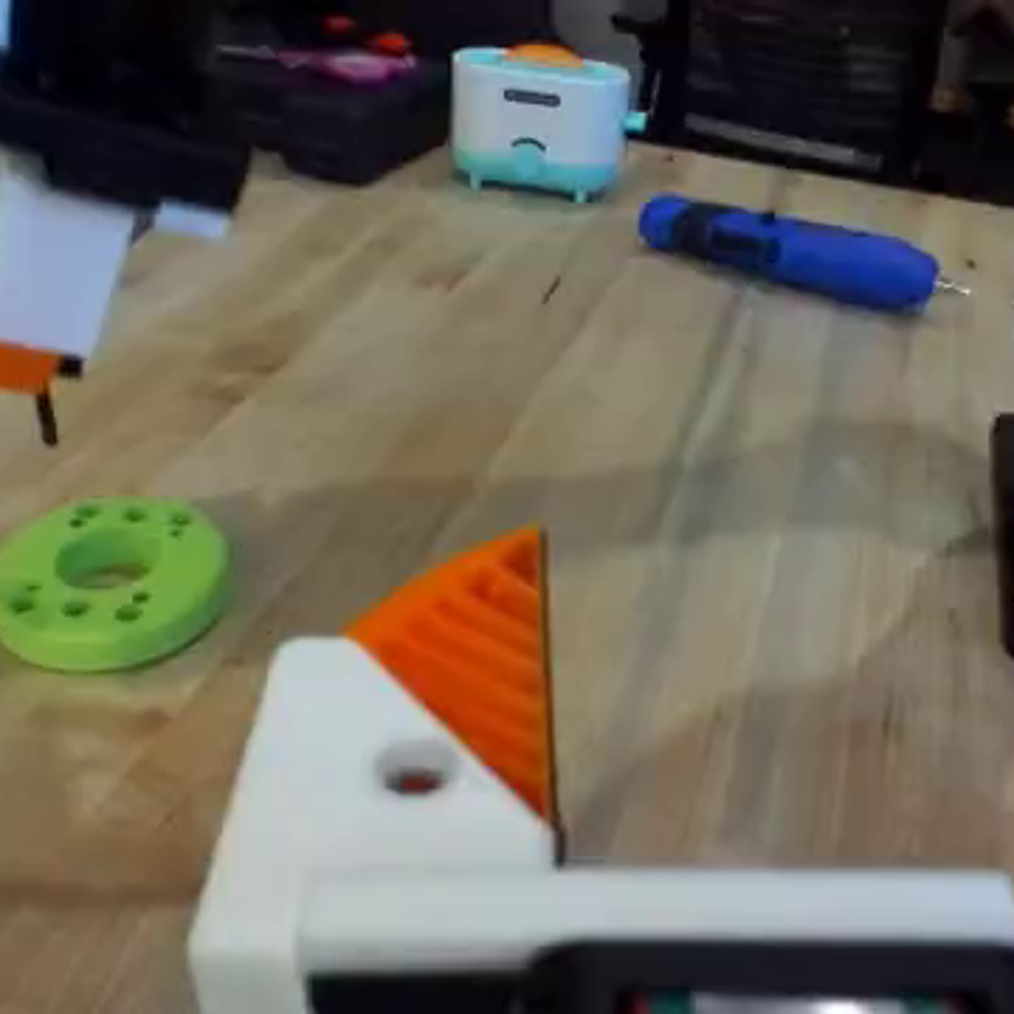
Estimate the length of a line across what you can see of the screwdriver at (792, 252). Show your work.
Real size ~ 23.7 cm
Opposite edges: (639, 219), (967, 291)
Size in pixels = sqrt((967 - 639)**2 + (291 - 219)**2) = 336 px
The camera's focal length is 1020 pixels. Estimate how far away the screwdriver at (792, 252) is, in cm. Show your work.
Distance from the camera = focal length * real size / size in pixels = 1020 * 23.7 / 336 = 71.9 cm
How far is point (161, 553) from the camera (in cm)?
40.1
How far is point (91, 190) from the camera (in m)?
0.246
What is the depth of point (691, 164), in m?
0.899
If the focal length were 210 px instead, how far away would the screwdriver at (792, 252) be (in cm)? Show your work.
Distance from the camera = focal length * real size / size in pixels = 210 * 23.7 / 336 = 14.8 cm
